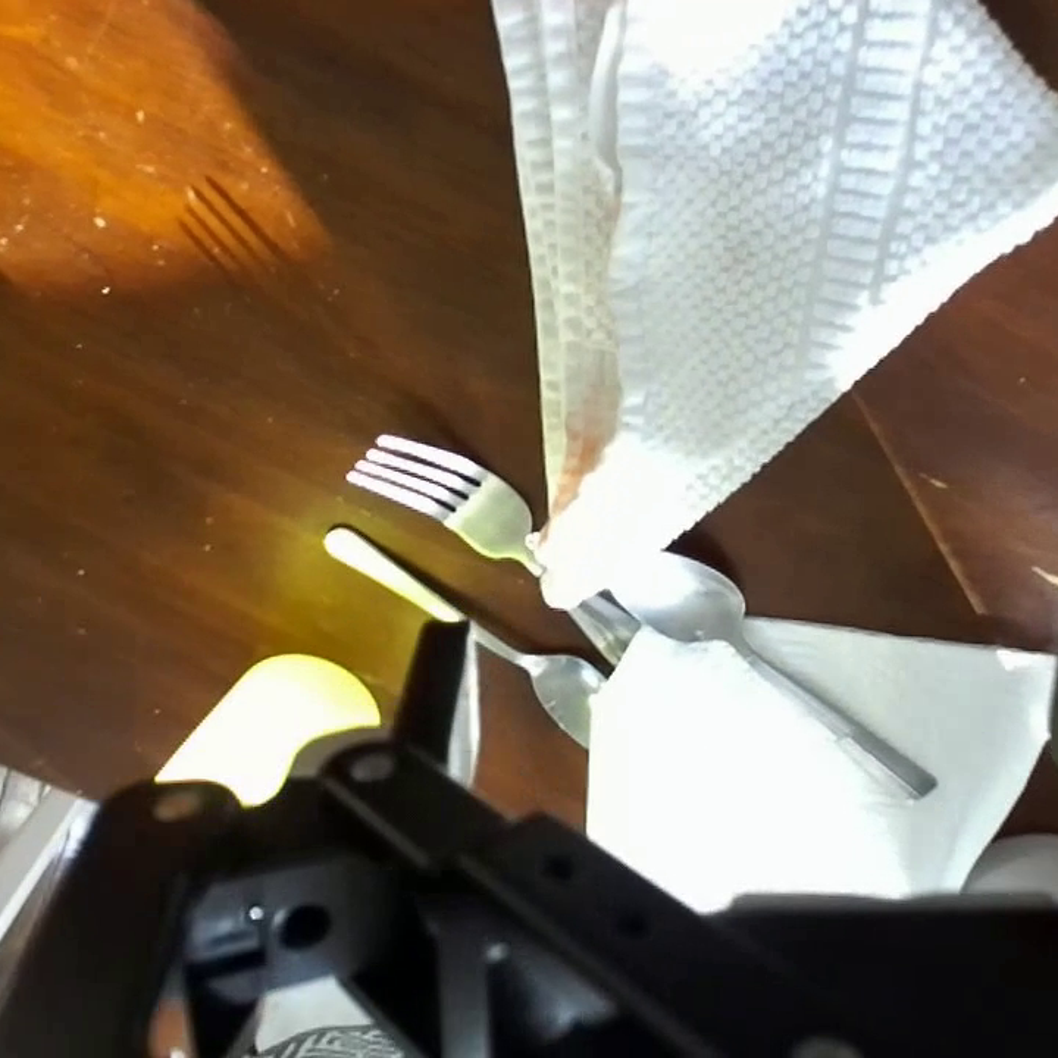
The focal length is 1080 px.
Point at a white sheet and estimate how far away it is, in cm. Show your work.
Pixel: (763, 781)
Edges: (591, 756), (1024, 780)
Apparent size = √((1024 − 591)² + (780 − 756)²) = 434 px
Actual size ≈ 16.2 cm
Distance = focal length × actual size ÷ apparent size = 1080 × 16.2 ÷ 434 = 40.3 cm
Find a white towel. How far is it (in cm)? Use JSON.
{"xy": [778, 281], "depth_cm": 28.8}
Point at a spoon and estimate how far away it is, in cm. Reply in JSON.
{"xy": [679, 597], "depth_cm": 37.3}
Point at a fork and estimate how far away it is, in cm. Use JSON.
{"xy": [488, 516], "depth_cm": 36.5}
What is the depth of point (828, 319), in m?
0.290
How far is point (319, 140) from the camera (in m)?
0.307
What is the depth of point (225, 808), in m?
0.108
